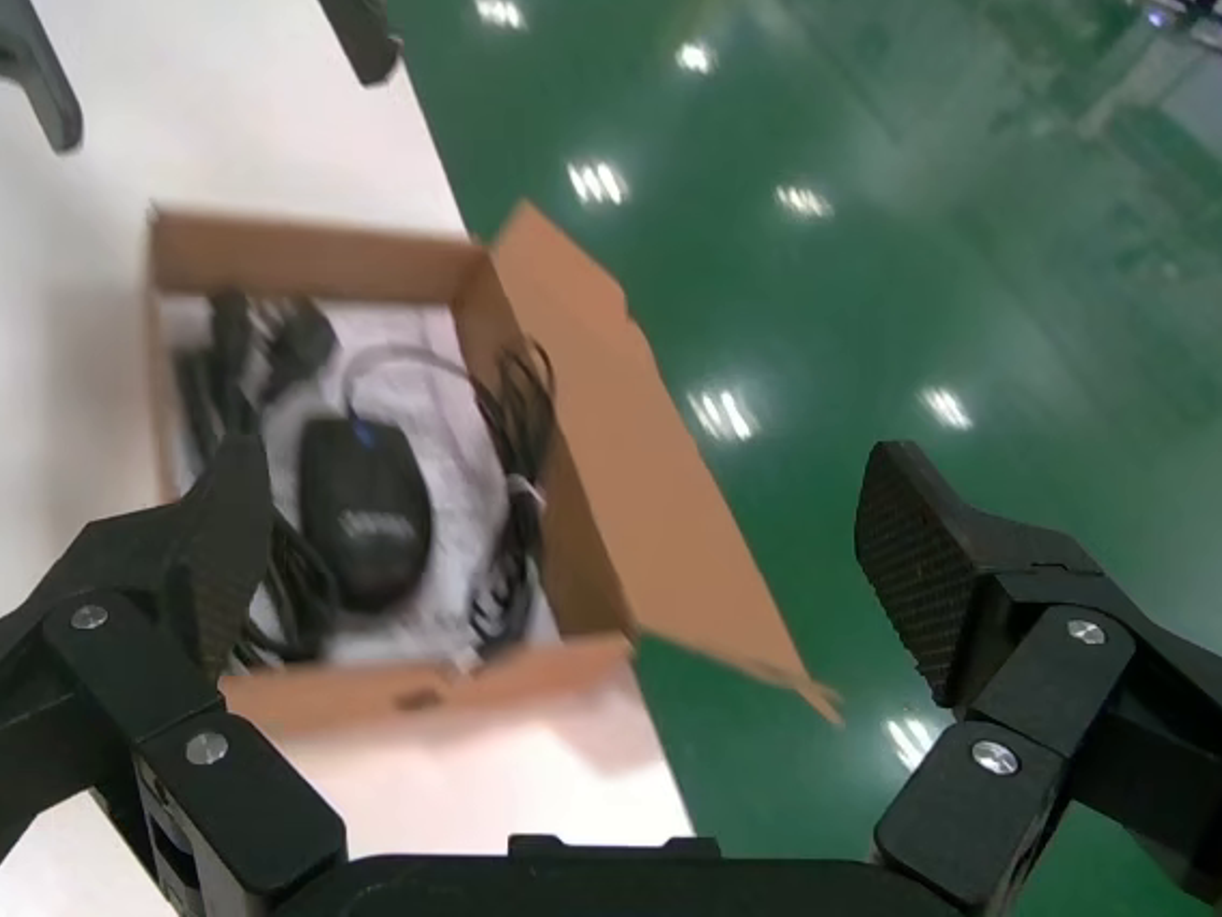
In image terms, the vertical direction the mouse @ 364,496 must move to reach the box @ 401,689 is down.
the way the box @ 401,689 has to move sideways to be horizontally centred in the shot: right.
